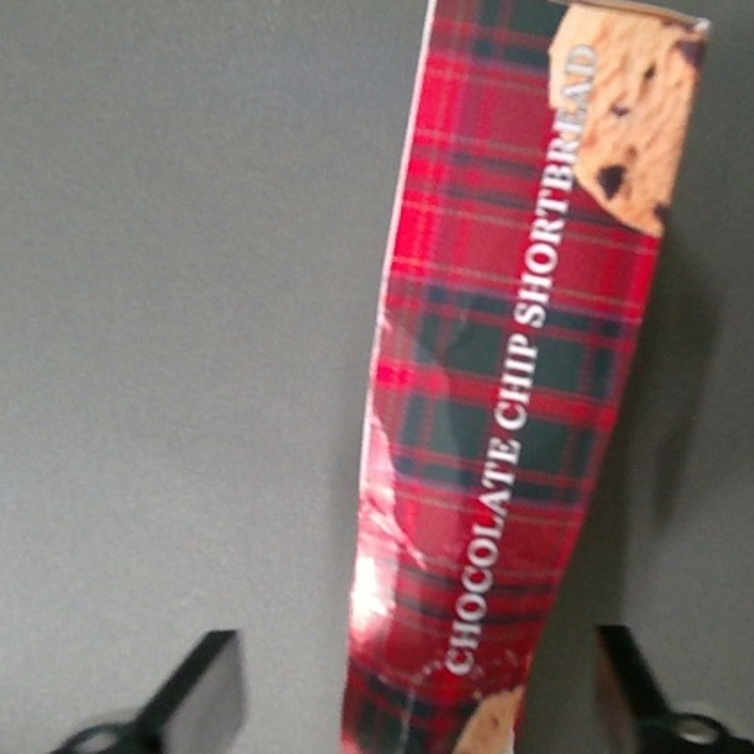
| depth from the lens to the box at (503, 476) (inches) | 4 |
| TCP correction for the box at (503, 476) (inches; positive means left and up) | -1, 2 |
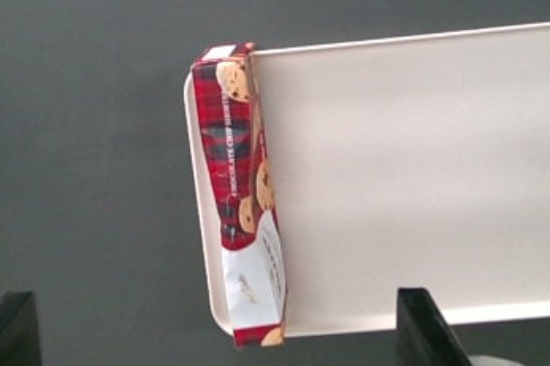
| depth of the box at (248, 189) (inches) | 18 |
